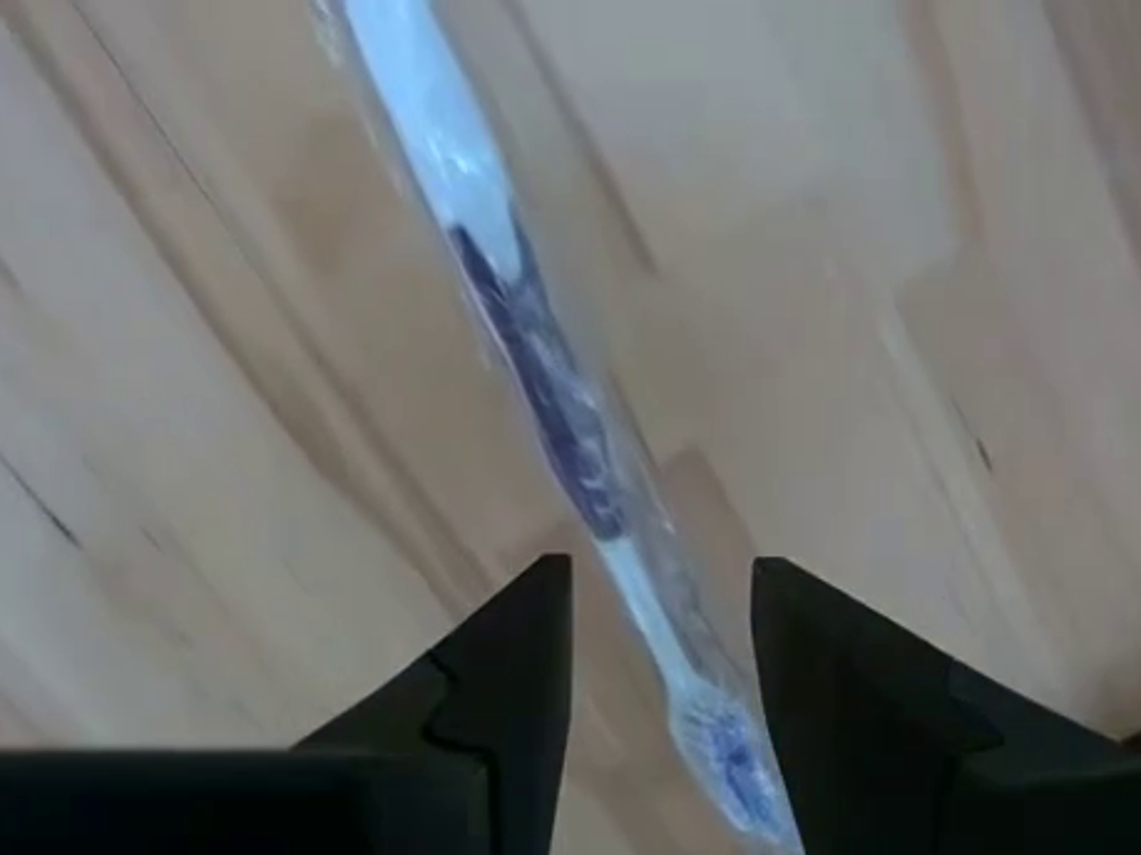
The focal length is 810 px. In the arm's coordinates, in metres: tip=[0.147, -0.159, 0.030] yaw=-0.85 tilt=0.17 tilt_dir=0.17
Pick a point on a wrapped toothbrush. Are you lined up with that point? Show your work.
Wrapped toothbrush: at (572, 433)
Spot straight below the gripper: (623, 497)
Offset right in the picture ≈ -0.009 m
Offset up in the picture ≈ 0.012 m
Picture right, in the arm's axes = (cos(yaw), sin(yaw)) = (cos(-0.85), sin(-0.85)) = (0.660, -0.751)
Picture up, in the arm's axes = (-sin(yaw), cos(yaw)) = (0.751, 0.660)
Move = offset right * picture right + offset up * picture up = -0.009 * (0.660, -0.751) + 0.012 * (0.751, 0.660) = (0.003, 0.015) m
Target = tip + move = (0.147, -0.159) + (0.003, 0.015) = (0.150, -0.144) m
Length of the move = sqrt(0.003^2 + 0.015^2) = 0.015 m
Lined up (within 0.02 m)? 0.015 < 0.02, so yes
